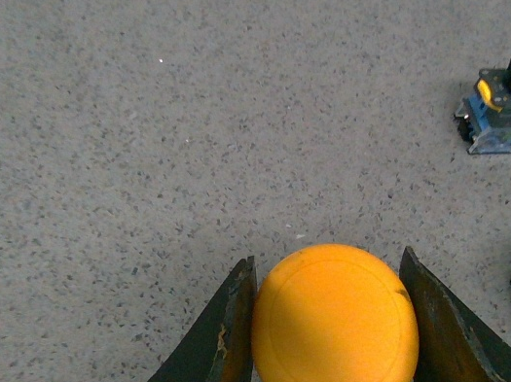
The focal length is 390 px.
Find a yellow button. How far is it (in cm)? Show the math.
Position in the image: (335, 331)
Endpoints: (252, 328), (417, 328)
Span in pixels = 417 − 252 = 165 px
Real span ≈ 3.6 cm
Distance from the camera = focal length × real span / span in pixels = 390 × 3.6 / 165 = 8.5 cm
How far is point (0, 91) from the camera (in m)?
0.218
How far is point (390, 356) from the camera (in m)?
0.079
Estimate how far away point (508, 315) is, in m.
0.172
